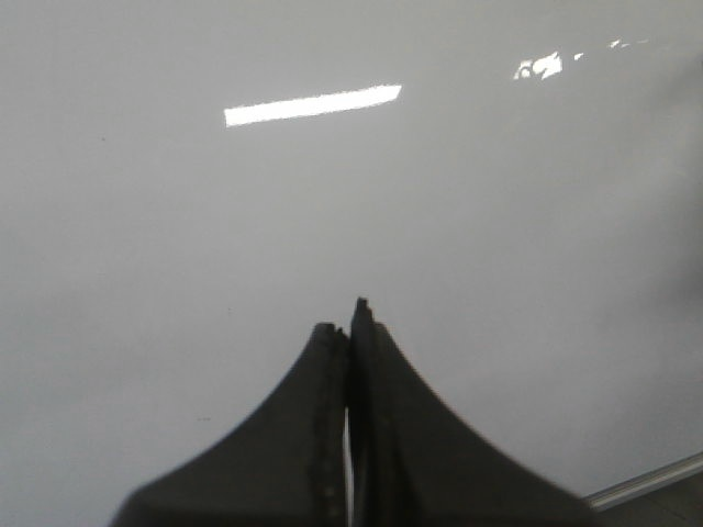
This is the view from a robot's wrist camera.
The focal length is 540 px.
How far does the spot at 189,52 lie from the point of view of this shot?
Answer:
315mm
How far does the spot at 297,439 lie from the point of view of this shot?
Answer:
72mm
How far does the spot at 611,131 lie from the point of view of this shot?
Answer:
402mm
